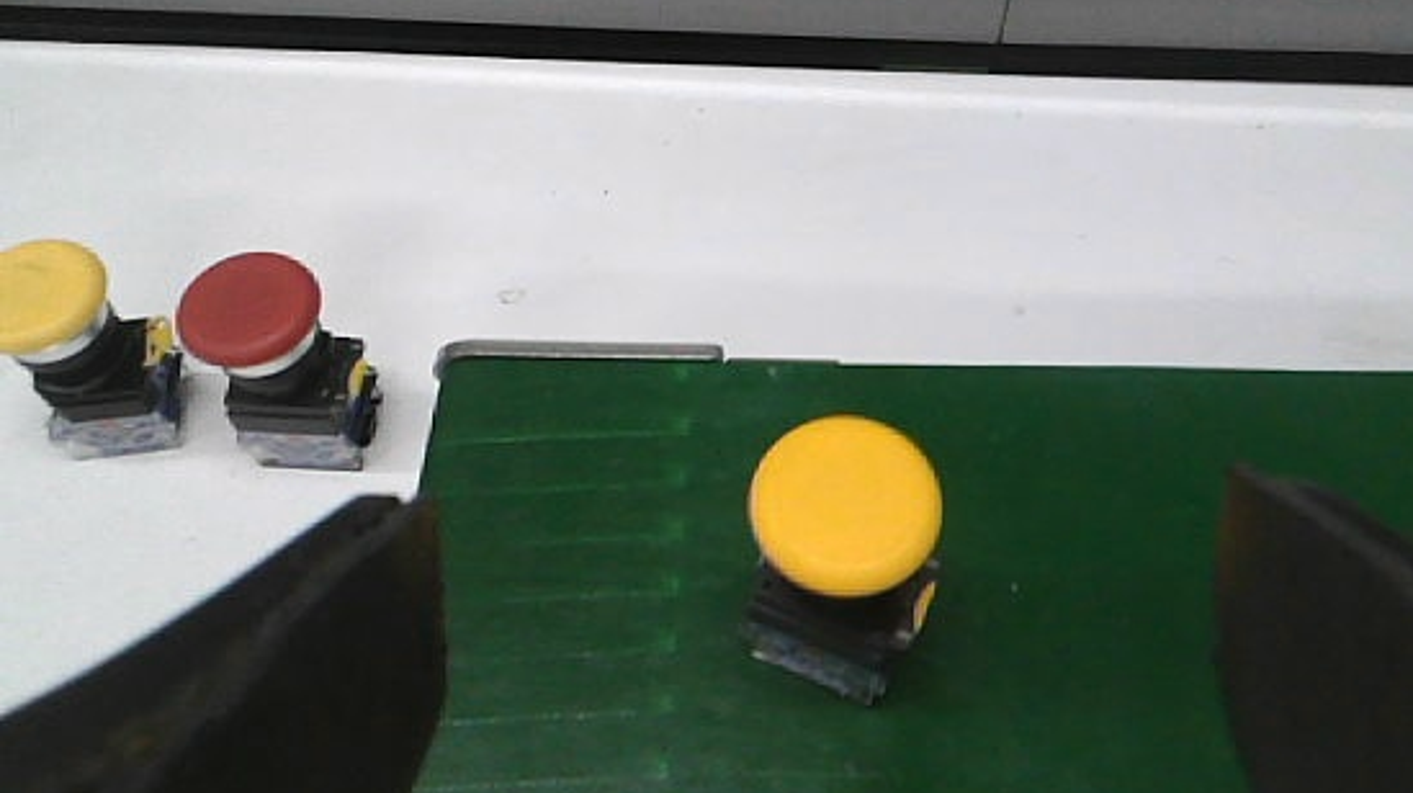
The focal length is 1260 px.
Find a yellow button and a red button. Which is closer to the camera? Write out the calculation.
Yellow button: pixel (842, 490), depth ≈ 26.6 cm
Red button: pixel (248, 310), depth ≈ 35.4 cm
Comparison: 26.6 < 35.4
Closer to the camera: yellow button
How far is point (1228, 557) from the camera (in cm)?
11.1
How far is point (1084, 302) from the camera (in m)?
0.45
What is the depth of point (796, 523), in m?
0.26
